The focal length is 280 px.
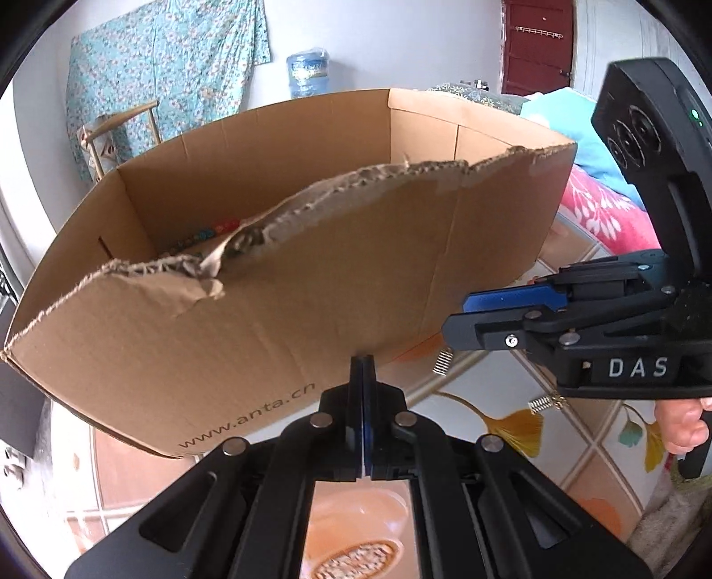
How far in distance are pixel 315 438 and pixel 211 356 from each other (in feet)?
0.123

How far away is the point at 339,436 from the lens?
74 mm

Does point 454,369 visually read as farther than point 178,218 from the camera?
No

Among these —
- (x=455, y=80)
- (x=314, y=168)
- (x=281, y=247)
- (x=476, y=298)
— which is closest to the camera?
(x=281, y=247)

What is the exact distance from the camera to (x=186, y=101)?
109.7 centimetres

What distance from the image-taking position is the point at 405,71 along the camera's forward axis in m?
1.628

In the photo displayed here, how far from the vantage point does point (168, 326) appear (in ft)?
0.182

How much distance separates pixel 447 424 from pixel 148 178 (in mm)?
281

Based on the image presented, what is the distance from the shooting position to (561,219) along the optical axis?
23.3 centimetres

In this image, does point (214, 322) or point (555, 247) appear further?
point (555, 247)

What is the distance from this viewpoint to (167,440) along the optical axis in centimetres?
8.0

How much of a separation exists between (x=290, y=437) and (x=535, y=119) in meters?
0.538

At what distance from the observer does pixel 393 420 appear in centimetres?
7.5

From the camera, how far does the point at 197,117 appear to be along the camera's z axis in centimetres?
120.0

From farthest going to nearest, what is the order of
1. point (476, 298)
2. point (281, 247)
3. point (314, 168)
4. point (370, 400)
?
1. point (314, 168)
2. point (476, 298)
3. point (370, 400)
4. point (281, 247)

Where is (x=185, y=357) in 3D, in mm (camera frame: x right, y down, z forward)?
(-47, 18, 64)

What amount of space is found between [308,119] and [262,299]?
0.740 ft

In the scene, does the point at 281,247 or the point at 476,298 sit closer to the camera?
the point at 281,247

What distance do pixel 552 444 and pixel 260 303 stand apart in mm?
149

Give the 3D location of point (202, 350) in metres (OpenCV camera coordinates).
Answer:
(-0.043, 0.017, 0.066)

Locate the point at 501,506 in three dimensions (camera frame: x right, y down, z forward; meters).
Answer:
(0.033, 0.048, 0.040)

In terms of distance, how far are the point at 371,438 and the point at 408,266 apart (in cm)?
5.7

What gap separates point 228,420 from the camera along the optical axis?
9.3 cm
